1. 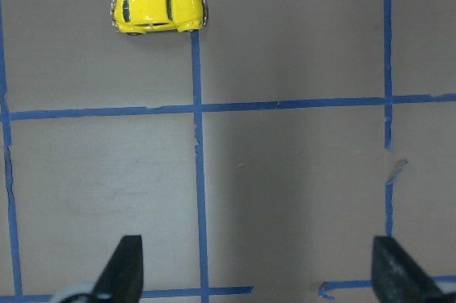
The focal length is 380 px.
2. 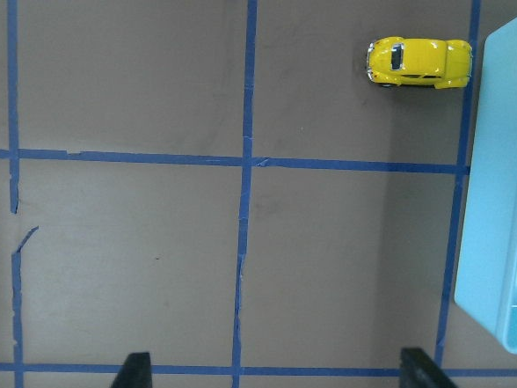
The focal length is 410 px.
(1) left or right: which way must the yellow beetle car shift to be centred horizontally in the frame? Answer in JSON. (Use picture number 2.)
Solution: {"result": "left"}
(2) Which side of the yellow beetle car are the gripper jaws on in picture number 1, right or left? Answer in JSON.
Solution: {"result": "right"}
